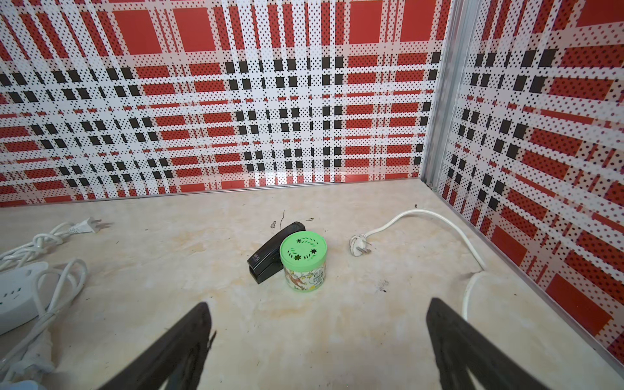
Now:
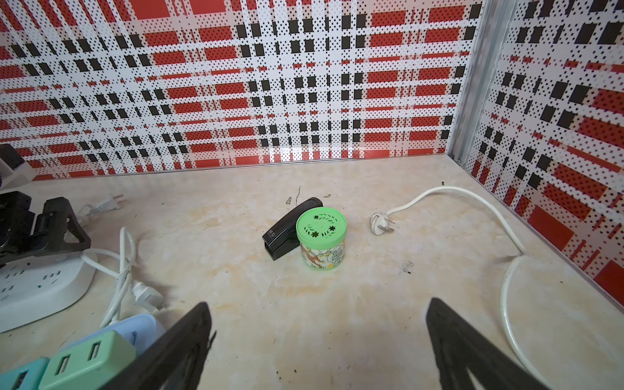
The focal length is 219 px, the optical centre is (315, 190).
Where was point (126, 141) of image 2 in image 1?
[110, 166]
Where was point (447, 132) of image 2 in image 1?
[419, 158]
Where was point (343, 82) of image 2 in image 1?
[324, 113]
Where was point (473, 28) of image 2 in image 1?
[435, 71]
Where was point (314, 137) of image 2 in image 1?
[298, 163]
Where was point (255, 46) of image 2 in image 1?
[243, 80]
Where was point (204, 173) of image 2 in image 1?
[189, 197]
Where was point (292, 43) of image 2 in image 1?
[277, 79]
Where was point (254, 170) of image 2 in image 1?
[239, 194]
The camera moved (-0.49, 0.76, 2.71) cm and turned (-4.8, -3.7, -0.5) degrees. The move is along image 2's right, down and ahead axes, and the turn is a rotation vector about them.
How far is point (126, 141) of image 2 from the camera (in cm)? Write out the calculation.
In image 1: (110, 166)
Lens distortion: small
Without the rotation = (110, 166) rotated by (4.8, 3.7, 0.5) degrees = (133, 147)
Parallax in x = 133 - 126 = 7 px, too small to triangulate
Depth by eye ~ 58.3 cm
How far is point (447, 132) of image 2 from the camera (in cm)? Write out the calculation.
In image 1: (419, 158)
Lens distortion: small
Without the rotation = (419, 158) rotated by (4.8, 3.7, 0.5) degrees = (439, 139)
Parallax in x = 439 - 447 = -8 px, too small to triangulate
Depth by eye ~ 55.7 cm
